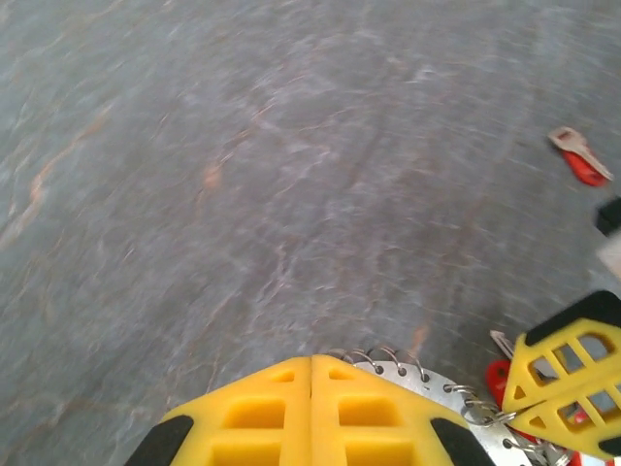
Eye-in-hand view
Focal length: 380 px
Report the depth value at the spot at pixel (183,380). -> Estimated at 7.8 inches.
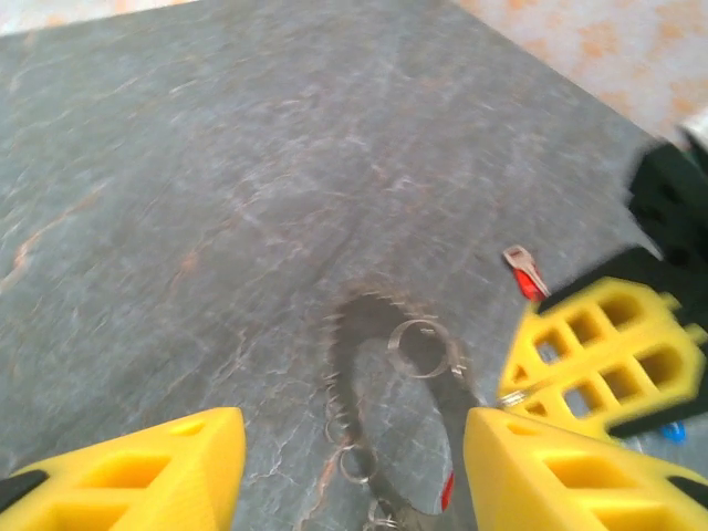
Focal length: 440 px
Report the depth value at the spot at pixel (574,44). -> Estimated at 24.1 inches.
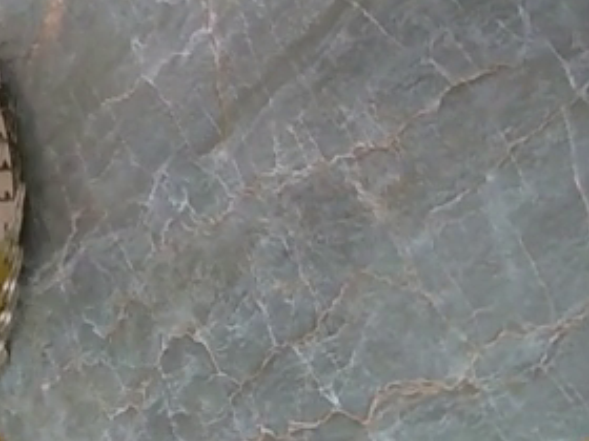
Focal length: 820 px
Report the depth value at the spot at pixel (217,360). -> Estimated at 8.8 inches.
